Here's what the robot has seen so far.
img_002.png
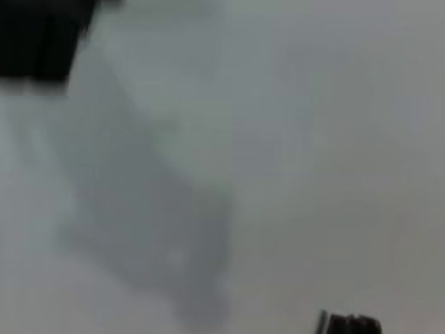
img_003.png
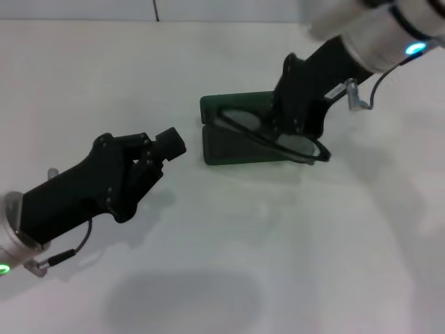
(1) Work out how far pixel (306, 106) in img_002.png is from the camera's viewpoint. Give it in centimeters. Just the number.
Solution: 47.9
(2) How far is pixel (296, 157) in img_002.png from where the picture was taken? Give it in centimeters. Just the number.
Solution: 45.7
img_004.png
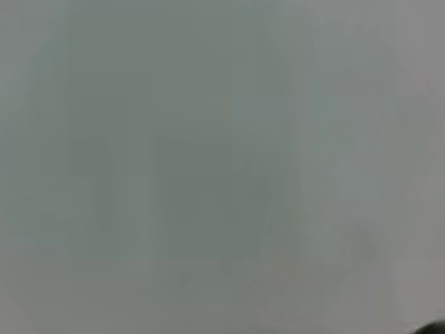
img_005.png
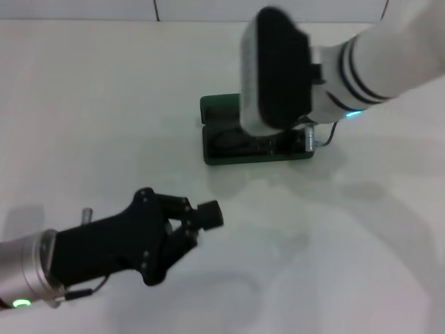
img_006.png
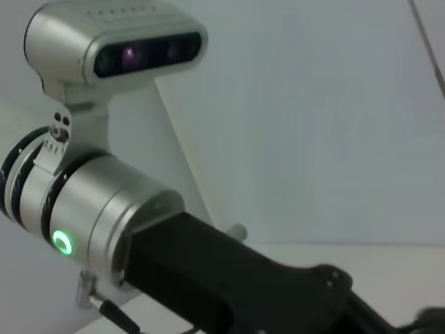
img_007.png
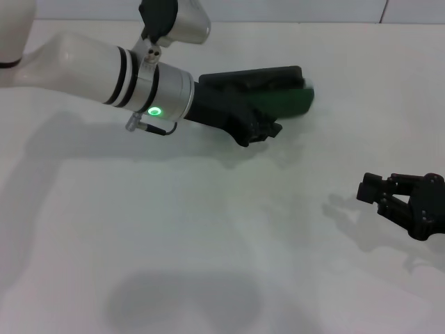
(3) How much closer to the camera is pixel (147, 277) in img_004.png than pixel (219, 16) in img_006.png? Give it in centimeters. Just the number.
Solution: 49.2
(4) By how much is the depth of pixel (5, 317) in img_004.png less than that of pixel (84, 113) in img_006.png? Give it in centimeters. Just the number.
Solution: 15.1
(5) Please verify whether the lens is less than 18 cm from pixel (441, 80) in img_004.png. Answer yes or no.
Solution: No.
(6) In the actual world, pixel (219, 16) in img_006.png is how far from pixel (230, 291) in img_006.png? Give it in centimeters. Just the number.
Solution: 46.4
